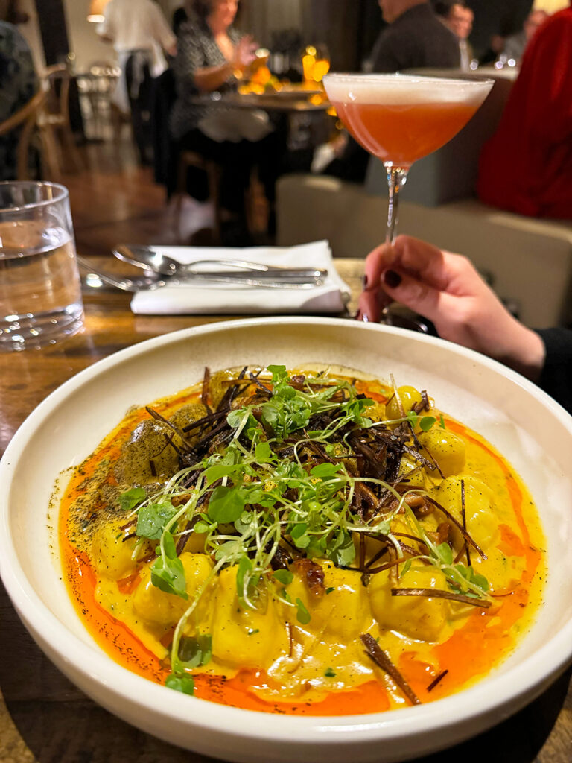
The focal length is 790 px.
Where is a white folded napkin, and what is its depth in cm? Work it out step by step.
Position in the image: (244, 293)
Edge pixels: (134, 294), (340, 278)
Span in pixels = √((340 - 134)² + (294 - 278)²) = 207 px
Real span ≈ 16.0 cm
Distance from the camera = focal length × real span / span in pixels = 790 × 16.0 / 207 = 61.1 cm
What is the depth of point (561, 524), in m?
0.402
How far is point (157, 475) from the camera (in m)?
0.430
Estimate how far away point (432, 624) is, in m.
0.358
